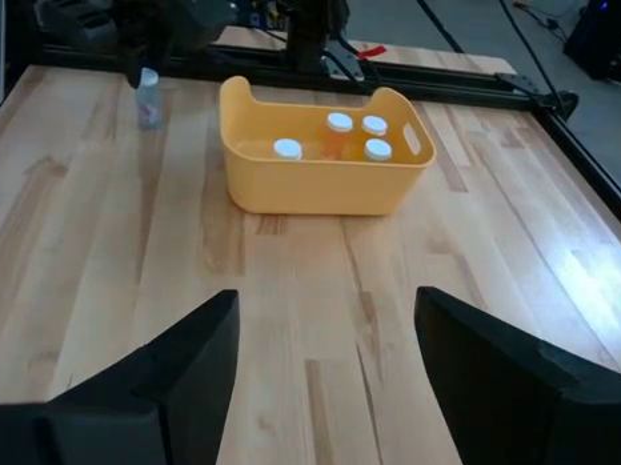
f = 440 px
Query: If the two objects switched spots, which would shift left in the camera's view, the white cap at (380, 152) or the bottle at (148, 99)?
Result: the white cap
Query: Is the bottle at (148, 99) the wrong answer to 'which is more to the right in this image, the bottle at (148, 99) or the white cap at (380, 152)?'
Result: yes
